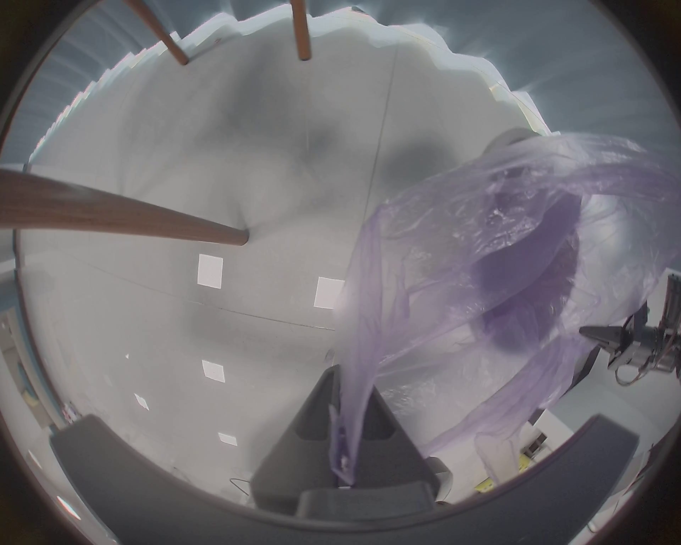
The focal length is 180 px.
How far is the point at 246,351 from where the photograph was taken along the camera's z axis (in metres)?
0.358

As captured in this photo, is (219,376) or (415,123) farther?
(219,376)

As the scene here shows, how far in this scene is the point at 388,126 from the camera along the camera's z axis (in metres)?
0.301

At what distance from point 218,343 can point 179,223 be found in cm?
31.5

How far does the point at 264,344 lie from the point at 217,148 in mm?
414

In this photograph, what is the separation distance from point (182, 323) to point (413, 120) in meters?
0.676

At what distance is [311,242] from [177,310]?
345mm

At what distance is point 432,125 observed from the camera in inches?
11.99

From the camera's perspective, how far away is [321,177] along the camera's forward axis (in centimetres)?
31.1

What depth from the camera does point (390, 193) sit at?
0.327m

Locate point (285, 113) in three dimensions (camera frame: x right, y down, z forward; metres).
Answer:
(-0.107, -0.312, 0.278)

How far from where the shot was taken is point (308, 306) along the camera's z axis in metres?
0.351

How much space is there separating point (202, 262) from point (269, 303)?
0.533 ft

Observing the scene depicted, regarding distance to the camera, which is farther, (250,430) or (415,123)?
(250,430)

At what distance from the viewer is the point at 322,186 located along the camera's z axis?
314 mm

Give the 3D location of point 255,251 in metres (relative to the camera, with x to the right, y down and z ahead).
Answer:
(-0.158, -0.041, 0.323)

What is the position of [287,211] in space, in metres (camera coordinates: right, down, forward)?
(-0.096, -0.112, 0.316)

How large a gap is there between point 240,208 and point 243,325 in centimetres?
23.4

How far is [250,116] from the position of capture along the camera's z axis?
272 millimetres

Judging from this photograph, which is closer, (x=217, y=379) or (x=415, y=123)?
(x=415, y=123)

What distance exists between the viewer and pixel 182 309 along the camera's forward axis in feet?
1.075
